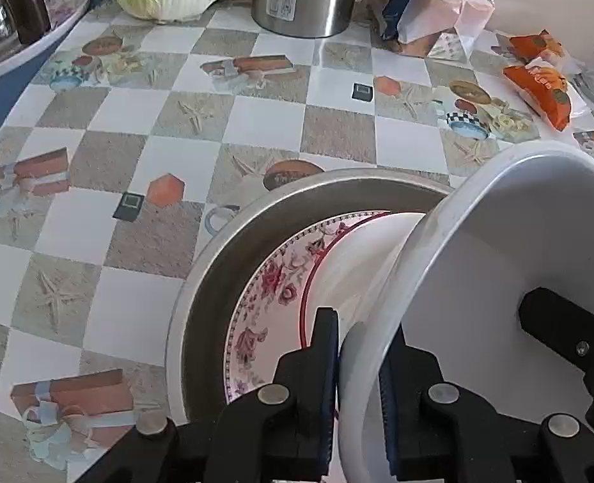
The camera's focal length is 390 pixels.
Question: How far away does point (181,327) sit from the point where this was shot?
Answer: Somewhere near 18.1 cm.

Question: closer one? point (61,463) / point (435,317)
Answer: Point (435,317), it seems.

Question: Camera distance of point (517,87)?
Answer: It's 39.7 cm away.

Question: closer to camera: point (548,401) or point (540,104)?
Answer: The closer one is point (548,401).

